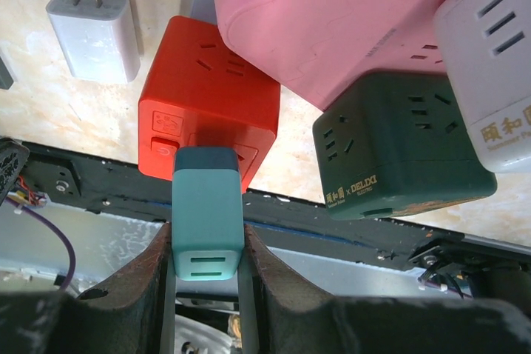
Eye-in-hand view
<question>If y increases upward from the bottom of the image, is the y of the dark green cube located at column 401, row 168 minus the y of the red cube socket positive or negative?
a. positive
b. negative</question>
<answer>b</answer>
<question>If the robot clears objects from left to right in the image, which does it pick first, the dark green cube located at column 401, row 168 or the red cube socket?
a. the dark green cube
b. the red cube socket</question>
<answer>b</answer>
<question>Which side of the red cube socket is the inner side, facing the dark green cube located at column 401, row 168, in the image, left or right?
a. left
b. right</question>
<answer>b</answer>
